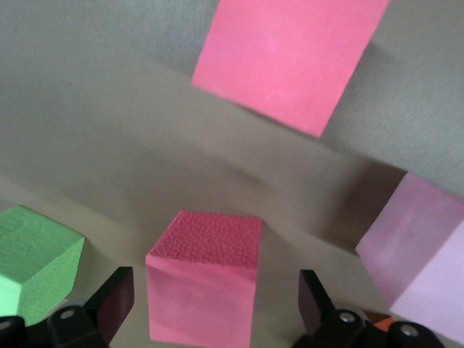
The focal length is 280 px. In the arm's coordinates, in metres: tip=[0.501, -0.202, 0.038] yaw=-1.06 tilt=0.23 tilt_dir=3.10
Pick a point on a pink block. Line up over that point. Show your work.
Pink block: at (201, 264)
Spot straight below the gripper: (216, 283)
Gap right in the picture ≈ -0.004 m
Gap up in the picture ≈ 0.022 m
Picture right, in the arm's axes = (cos(yaw), sin(yaw)) = (cos(-1.06), sin(-1.06)) = (0.489, -0.872)
Picture up, in the arm's axes = (-sin(yaw), cos(yaw)) = (0.872, 0.489)
Move = gap right * picture right + gap up * picture up = -0.004 * (0.489, -0.872) + 0.022 * (0.872, 0.489) = (0.017, 0.014) m
Goal = tip + move = (0.501, -0.202) + (0.017, 0.014) = (0.518, -0.188) m
Distance to move = sqrt(0.017^2 + 0.014^2) = 0.022 m
Lined up already (within 0.02 m)? 0.022 >= 0.02, so no
